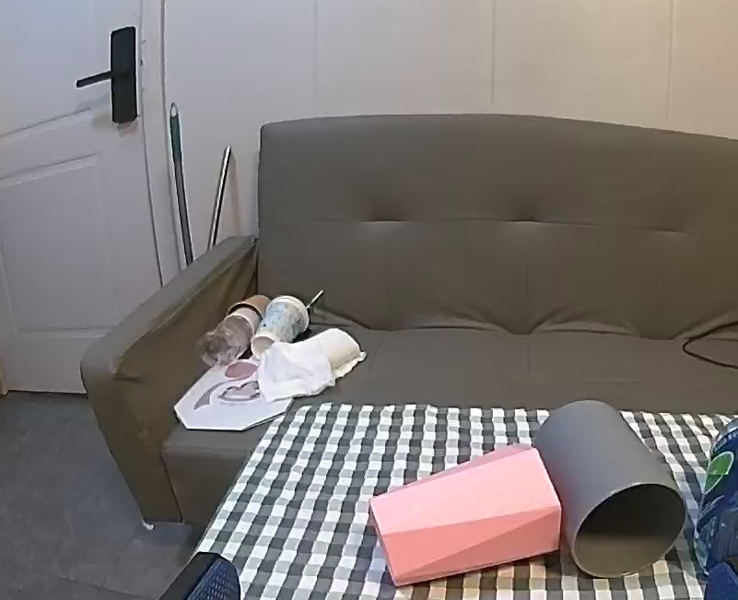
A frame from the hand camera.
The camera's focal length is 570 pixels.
1. i need the depth for pixel (178,229)
Report lengths in cm.
approximately 140.5 cm
2. Where along the depth axis is pixel (496,101), counting from the camera? Report lengths in cm.
approximately 117.5 cm
3. what's the real distance pixel (25,244) to pixel (369,213)
Report lengths in cm.
approximately 114.0 cm
